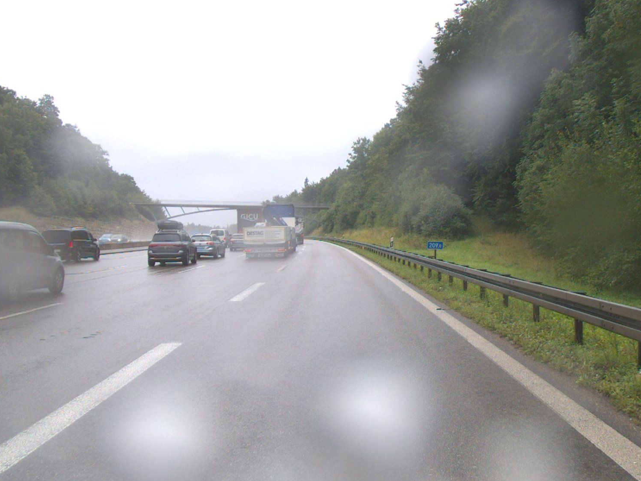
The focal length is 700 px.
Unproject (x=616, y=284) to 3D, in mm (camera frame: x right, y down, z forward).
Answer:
(8391, 1207, 19329)

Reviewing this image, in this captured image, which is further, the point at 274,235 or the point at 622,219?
the point at 274,235

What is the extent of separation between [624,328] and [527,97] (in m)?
42.3

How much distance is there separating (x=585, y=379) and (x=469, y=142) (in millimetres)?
60328

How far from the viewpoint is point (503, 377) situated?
7428mm

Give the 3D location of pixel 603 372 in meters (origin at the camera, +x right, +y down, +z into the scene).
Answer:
(3.02, 1.34, 7.29)

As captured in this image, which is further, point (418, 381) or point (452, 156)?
point (452, 156)

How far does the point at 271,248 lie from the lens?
50775mm

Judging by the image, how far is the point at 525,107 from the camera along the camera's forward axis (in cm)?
4685

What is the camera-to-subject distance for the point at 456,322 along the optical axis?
471 inches

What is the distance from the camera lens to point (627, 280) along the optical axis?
18.6 meters

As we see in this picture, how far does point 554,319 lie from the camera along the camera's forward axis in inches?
428

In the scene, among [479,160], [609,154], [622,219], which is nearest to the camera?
[622,219]

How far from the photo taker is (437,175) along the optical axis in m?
77.5

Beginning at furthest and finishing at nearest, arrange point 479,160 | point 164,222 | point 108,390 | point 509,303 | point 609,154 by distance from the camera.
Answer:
point 479,160
point 164,222
point 609,154
point 509,303
point 108,390

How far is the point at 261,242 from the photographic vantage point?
4264cm

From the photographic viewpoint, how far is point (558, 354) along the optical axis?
26.7 feet

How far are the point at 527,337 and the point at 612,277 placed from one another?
10.4 meters

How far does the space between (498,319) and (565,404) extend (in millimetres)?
4903

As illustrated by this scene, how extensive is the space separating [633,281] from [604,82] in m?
17.1

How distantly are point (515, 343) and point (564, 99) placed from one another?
30.7m

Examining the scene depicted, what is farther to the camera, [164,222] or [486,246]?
[486,246]

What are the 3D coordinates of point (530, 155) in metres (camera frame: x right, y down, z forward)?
(13.79, -5.28, 44.97)
